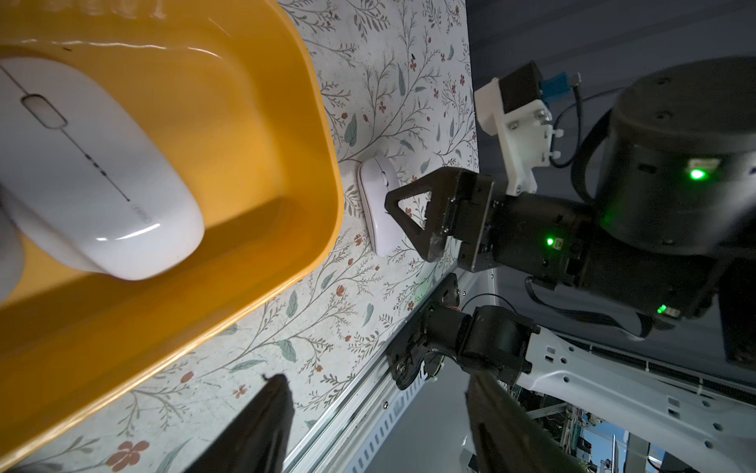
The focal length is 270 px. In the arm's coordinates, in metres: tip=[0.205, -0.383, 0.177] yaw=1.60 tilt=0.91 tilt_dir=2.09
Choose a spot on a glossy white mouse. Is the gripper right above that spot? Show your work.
Glossy white mouse: at (94, 172)
Spot straight below the gripper: (219, 296)
Gap right in the picture ≈ -0.062 m
Gap up in the picture ≈ 0.077 m
Picture right, in the arm's axes = (cos(yaw), sin(yaw)) = (cos(1.60), sin(1.60)) = (-0.029, 1.000)
Picture up, in the arm's axes = (-sin(yaw), cos(yaw)) = (-1.000, -0.029)
Move = gap right × picture right + gap up × picture up = -0.062 × (-0.029, 1.000) + 0.077 × (-1.000, -0.029) = (-0.075, -0.064) m
Goal = tip + move = (0.205, -0.383) + (-0.075, -0.064) = (0.130, -0.447) m
Length of the move = √((-0.075)² + (-0.064)²) = 0.099 m
Lined up (within 0.02 m)? 0.099 ≥ 0.02, so no
